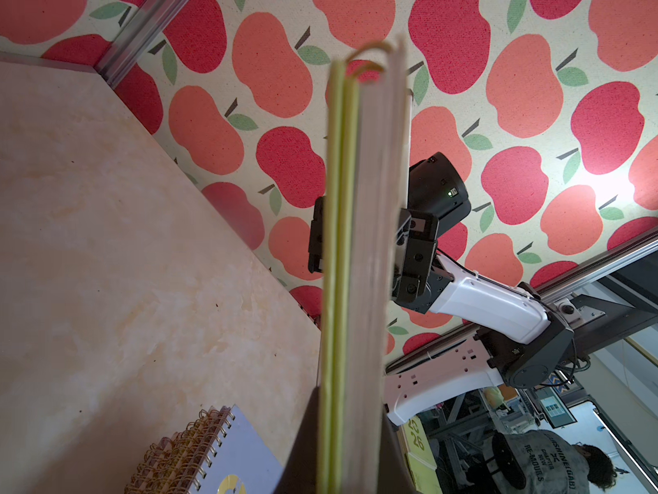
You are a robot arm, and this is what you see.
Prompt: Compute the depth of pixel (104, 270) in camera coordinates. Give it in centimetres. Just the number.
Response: 35.5

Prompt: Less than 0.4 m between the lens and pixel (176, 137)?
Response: No.

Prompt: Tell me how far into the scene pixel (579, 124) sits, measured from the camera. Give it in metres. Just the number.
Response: 0.581

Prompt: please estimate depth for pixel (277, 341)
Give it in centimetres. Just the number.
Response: 57.1

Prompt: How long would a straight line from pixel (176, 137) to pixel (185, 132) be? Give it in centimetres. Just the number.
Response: 2.7

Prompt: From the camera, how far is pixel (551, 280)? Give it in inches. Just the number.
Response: 29.5

